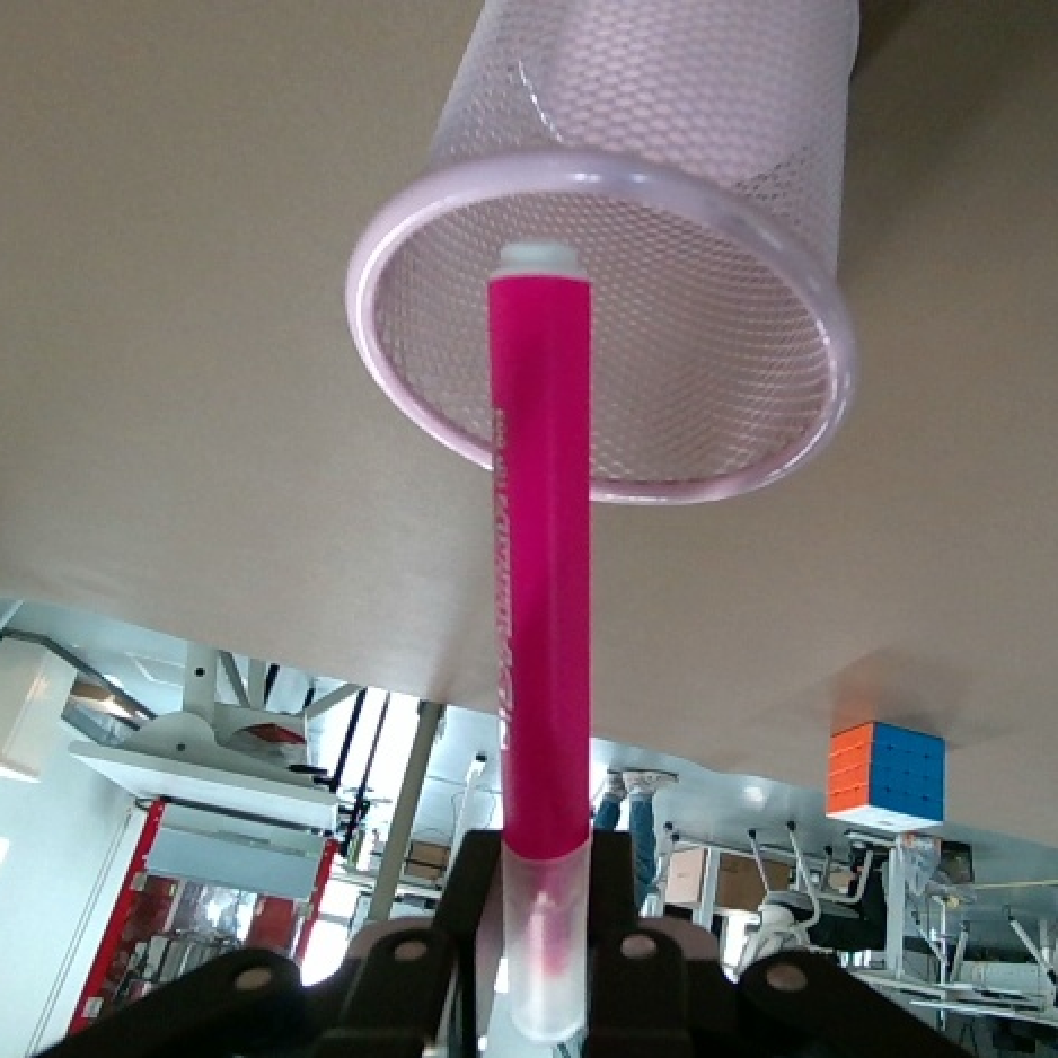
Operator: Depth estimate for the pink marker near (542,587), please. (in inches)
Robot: approximately 4.8 in
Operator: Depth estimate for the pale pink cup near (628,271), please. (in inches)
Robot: approximately 7.3 in
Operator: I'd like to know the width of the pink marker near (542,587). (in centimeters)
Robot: approximately 1.3 cm
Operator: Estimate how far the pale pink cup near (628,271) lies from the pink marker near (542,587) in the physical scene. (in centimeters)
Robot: approximately 9.2 cm
